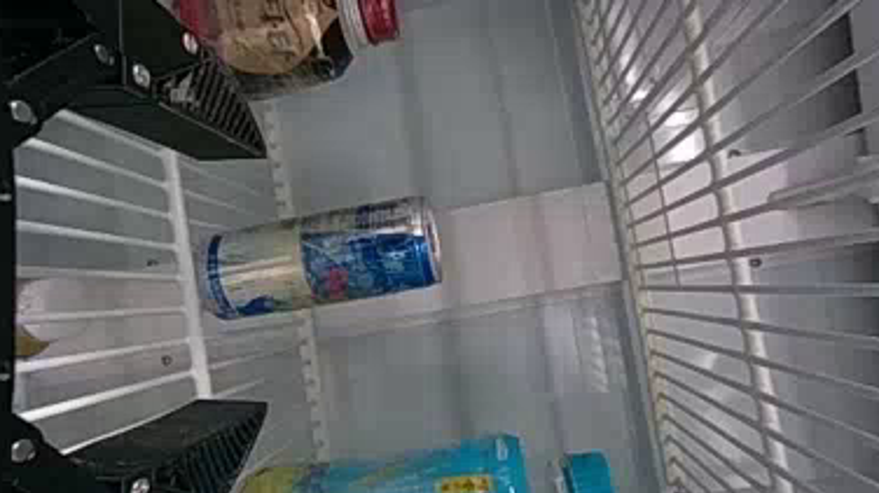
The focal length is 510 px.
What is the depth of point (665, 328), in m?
0.393
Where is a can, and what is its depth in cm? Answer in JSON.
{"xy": [323, 260], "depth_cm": 27.3}
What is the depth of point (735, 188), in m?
0.395
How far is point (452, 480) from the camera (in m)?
0.263
